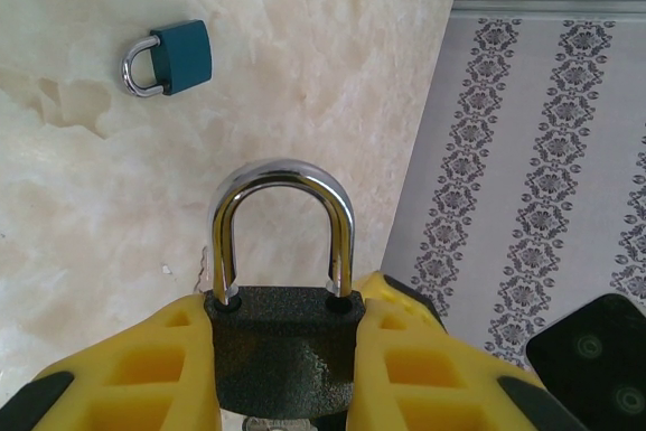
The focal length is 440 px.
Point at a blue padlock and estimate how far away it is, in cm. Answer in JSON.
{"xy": [179, 46], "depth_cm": 24.8}
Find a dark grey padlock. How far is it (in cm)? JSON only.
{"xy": [283, 339], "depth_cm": 8.0}
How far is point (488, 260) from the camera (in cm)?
70.1
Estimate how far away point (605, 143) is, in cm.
65.9
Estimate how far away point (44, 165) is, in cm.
21.1
